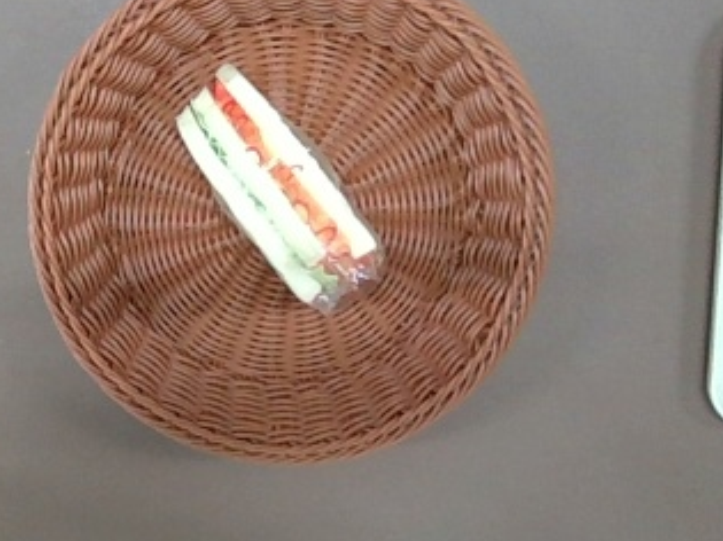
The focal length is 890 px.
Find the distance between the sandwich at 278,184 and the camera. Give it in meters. 0.457 m
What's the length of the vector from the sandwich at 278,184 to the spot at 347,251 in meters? 0.054 m
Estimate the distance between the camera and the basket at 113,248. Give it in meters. 0.537 m
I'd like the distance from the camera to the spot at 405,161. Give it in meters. 0.542 m
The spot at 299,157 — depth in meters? 0.462 m
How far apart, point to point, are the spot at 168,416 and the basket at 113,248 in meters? 0.109 m
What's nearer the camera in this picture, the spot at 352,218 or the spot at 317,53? the spot at 352,218
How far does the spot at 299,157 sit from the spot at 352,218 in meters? 0.048 m
